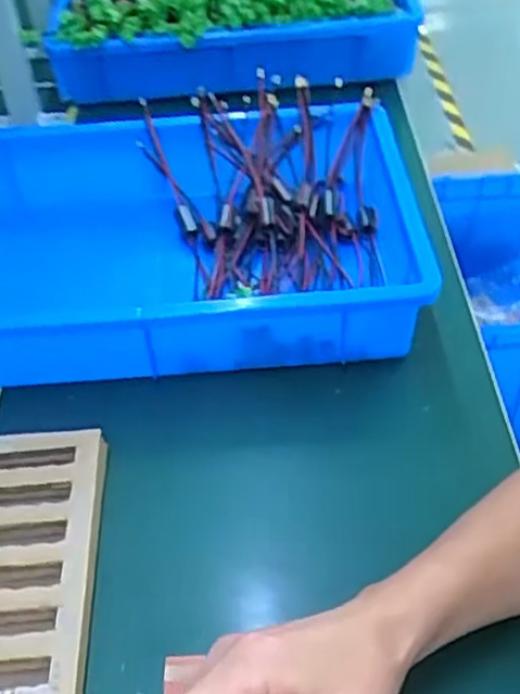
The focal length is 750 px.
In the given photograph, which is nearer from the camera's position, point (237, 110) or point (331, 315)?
point (331, 315)

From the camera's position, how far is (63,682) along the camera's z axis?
0.397 m

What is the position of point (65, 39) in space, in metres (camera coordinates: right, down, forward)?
(-0.202, -0.313, 0.818)

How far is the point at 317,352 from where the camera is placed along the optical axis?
0.589m

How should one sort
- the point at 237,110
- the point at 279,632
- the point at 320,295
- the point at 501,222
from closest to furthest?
the point at 279,632 < the point at 320,295 < the point at 237,110 < the point at 501,222

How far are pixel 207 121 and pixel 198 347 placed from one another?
0.251 m

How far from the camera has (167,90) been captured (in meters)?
0.889

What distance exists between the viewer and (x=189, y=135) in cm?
71.4

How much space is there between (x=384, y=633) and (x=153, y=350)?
294 millimetres

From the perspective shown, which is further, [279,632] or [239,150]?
[239,150]

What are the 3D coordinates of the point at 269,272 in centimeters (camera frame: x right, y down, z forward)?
(0.8, -6.3, 66.8)

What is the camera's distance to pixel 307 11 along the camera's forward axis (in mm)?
851

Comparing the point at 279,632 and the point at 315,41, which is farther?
the point at 315,41

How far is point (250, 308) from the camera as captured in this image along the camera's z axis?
539 mm

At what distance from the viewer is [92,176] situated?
2.397 ft

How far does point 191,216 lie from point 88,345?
197 millimetres

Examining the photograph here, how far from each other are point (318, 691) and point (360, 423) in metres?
0.273

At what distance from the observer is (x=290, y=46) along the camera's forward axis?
872 mm

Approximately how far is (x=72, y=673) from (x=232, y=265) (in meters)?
0.380

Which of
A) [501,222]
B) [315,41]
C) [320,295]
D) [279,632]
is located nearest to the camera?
[279,632]

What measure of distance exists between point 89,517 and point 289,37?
608mm

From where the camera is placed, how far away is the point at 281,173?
0.735 metres

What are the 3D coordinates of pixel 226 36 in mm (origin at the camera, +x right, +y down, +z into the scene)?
(-36, -325, 843)
